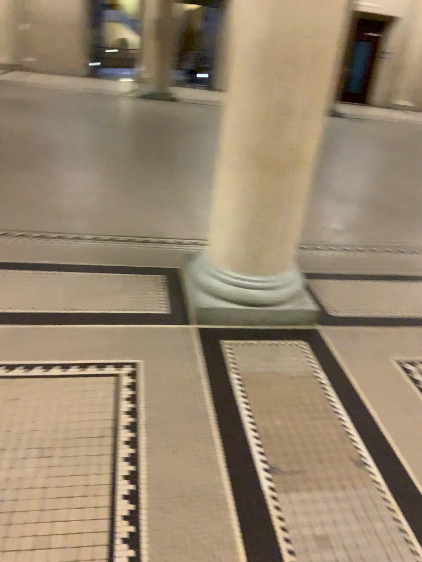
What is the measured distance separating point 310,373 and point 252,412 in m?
0.44

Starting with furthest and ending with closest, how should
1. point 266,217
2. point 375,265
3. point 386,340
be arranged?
point 375,265
point 386,340
point 266,217

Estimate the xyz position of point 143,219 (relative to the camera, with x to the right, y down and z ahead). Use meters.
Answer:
(-0.57, -0.47, 3.93)

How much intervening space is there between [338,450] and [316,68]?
65.9 inches

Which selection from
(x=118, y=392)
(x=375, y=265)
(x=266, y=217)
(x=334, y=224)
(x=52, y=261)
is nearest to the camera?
(x=118, y=392)

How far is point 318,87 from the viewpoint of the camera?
2182mm

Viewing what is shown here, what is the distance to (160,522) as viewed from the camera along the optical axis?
1.52m

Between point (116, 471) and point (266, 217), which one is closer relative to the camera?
point (116, 471)

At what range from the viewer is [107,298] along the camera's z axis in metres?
2.73

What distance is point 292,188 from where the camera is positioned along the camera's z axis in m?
2.41

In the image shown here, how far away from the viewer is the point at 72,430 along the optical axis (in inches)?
71.7

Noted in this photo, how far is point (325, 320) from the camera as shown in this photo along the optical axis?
279 cm

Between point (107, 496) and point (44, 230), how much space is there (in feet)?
7.93

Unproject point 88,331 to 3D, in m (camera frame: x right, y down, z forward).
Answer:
(-0.63, 0.29, 2.41)

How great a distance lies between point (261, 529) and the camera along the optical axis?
1.53 m

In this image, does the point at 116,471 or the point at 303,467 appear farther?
the point at 303,467

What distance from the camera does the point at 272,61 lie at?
215cm

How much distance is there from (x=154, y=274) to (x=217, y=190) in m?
0.82

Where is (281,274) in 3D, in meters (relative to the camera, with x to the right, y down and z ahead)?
(0.40, 0.00, 2.63)

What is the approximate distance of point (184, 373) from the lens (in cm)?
222

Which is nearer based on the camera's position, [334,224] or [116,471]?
[116,471]

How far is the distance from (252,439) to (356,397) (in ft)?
1.97

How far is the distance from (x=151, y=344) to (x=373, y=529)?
1.27 m
